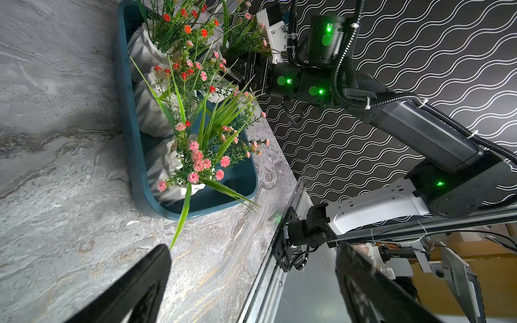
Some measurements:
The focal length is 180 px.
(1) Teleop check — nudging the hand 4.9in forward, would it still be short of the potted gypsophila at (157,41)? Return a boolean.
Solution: True
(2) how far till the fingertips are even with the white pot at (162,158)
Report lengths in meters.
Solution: Roughly 0.152m
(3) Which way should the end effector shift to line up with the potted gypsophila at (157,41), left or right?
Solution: Left
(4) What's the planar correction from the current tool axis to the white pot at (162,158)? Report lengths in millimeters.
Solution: Left 124mm, then down 28mm
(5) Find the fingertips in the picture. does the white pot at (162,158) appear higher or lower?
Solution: Higher
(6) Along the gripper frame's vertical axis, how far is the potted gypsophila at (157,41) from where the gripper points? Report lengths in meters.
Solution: Up 0.108m
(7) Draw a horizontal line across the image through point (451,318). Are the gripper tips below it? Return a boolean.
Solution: False
